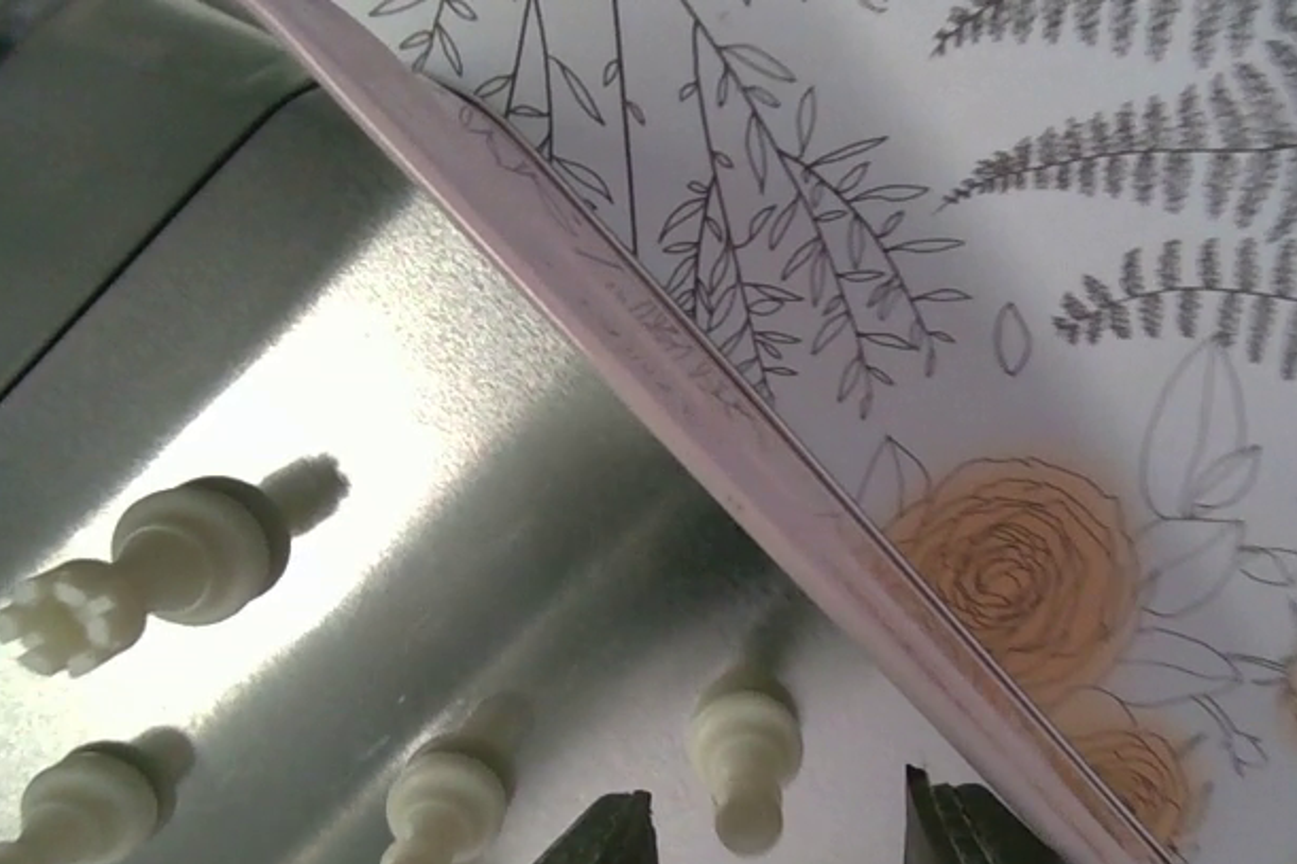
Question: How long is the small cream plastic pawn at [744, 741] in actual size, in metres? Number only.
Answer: 0.021

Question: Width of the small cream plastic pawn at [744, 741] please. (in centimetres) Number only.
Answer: 1.4

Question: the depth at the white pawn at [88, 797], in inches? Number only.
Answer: 4.7

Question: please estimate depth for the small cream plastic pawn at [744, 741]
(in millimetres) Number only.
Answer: 121

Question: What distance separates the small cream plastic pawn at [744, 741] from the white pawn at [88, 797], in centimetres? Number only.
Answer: 8.7

